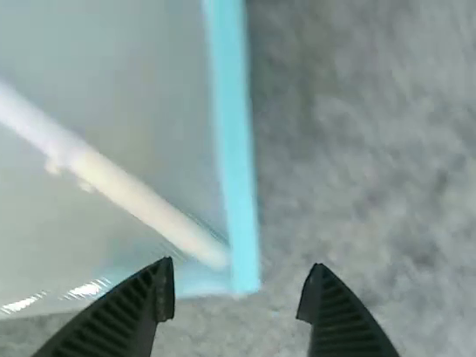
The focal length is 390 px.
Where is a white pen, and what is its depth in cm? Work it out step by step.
Pixel: (91, 167)
Endpoints: (51, 173), (78, 137)
Size in the image = √((78 − 51)² + (173 − 137)²) = 45 px
True size ≈ 1.7 cm
Depth = focal length × true size ÷ size in the image = 390 × 1.7 ÷ 45 = 14.7 cm
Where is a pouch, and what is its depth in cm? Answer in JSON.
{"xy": [227, 131], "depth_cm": 14.9}
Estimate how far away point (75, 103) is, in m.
0.14
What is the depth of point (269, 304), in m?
0.17
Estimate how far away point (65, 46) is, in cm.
13.9
